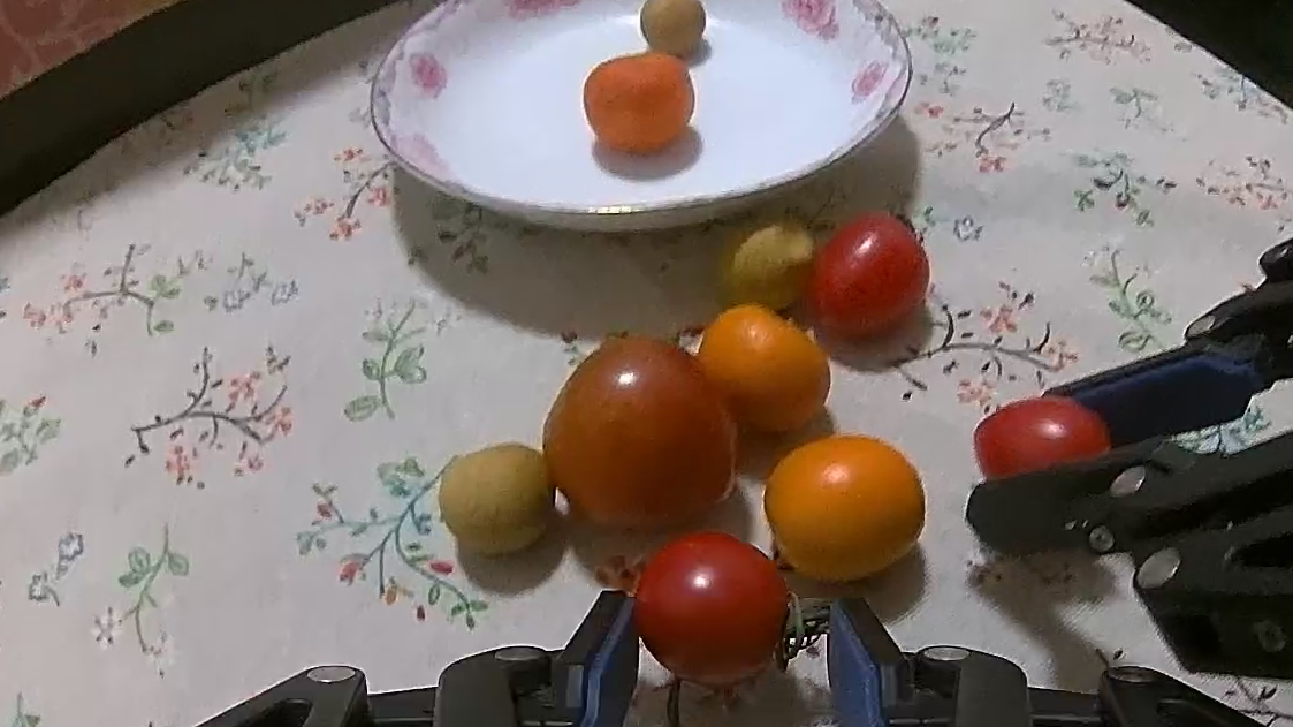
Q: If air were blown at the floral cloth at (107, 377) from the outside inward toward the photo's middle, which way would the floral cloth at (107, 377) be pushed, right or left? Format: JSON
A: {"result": "right"}
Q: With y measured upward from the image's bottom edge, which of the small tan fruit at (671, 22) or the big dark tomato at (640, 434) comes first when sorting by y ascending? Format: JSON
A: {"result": "the big dark tomato"}
